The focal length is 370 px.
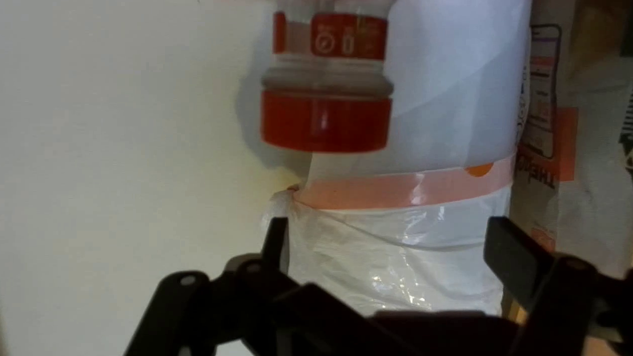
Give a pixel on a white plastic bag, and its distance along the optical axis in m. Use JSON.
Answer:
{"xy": [398, 248], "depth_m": 0.292}

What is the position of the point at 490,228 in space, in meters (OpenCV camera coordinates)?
(0.075, 0.022, 0.157)

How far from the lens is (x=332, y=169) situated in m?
0.284

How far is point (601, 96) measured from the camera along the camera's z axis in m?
0.249

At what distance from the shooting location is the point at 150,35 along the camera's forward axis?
0.465 m

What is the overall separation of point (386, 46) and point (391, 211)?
0.120 m

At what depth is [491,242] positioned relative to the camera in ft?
0.515

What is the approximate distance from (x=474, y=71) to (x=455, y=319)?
0.699 ft

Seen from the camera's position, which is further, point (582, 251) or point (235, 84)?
point (235, 84)

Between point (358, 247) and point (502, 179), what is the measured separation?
125 millimetres

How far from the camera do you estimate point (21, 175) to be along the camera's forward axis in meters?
0.531

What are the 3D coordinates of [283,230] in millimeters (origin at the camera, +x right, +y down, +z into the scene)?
(-13, 20, 140)

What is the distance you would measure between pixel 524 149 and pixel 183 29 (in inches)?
16.16

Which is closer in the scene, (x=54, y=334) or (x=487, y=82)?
(x=487, y=82)

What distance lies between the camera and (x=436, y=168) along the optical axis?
10.76 inches

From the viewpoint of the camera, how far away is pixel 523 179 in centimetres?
34.9

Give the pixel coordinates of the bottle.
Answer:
(324, 78)

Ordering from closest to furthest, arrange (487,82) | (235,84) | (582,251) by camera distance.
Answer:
(487,82) → (582,251) → (235,84)

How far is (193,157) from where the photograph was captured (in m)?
0.513
